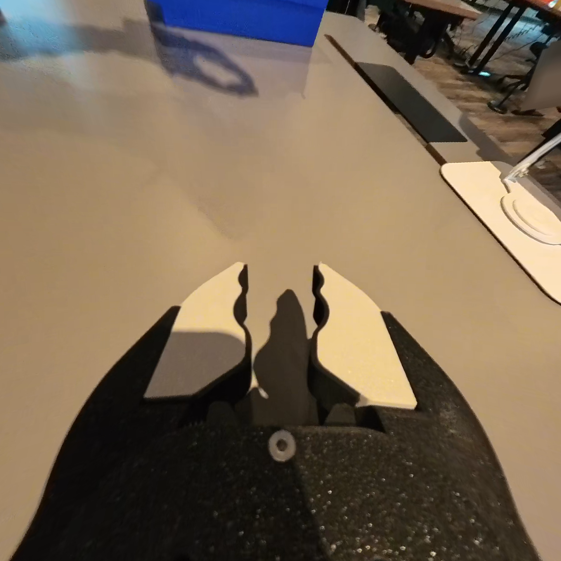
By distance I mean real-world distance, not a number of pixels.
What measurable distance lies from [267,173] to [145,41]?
30.0 cm

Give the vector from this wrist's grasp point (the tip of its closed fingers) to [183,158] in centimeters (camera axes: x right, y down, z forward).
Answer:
(-9.7, -11.3, 9.5)

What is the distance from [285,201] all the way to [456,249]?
192 mm

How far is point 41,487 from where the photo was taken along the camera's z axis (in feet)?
0.365

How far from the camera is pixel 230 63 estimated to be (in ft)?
1.172

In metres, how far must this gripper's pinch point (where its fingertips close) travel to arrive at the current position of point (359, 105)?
0.380

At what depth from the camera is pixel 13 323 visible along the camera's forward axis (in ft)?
0.462

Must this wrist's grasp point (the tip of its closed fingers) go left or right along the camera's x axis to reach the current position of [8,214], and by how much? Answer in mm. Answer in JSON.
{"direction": "left", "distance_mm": 199}

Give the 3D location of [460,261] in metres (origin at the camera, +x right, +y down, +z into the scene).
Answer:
(0.189, -0.020, 0.248)

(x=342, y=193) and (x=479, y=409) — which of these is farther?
(x=342, y=193)

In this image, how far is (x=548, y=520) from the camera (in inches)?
5.79

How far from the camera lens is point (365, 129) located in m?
0.343

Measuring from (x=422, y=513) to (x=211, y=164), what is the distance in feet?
0.904

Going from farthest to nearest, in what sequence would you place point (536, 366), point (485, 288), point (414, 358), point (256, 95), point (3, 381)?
point (256, 95), point (485, 288), point (536, 366), point (3, 381), point (414, 358)

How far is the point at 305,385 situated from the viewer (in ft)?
0.518

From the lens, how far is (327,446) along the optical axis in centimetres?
4.8

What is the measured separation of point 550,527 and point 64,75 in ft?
1.874

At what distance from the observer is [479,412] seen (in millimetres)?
172

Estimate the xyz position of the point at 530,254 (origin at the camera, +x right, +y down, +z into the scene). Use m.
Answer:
(0.287, -0.030, 0.271)

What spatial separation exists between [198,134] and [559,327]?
0.419 meters

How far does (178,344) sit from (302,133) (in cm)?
31.8

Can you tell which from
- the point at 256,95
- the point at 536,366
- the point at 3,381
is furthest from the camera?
the point at 256,95

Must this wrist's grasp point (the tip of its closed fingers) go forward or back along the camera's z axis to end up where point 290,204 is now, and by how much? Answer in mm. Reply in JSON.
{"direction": "forward", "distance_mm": 95}

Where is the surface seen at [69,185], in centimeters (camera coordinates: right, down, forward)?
(-17.5, -7.9, 19.6)

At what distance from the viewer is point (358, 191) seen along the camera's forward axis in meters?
0.270

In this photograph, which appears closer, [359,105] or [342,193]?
[342,193]
